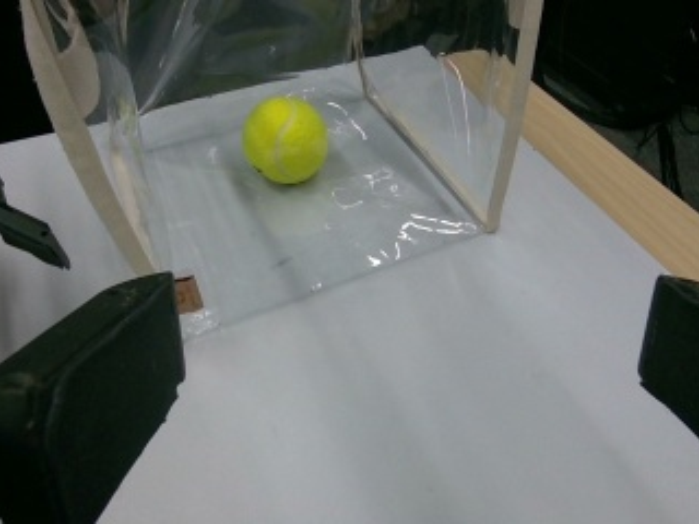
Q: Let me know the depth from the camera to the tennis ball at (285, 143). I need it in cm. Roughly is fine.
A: 35 cm.
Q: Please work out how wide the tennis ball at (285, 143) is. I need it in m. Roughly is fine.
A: 0.06 m.
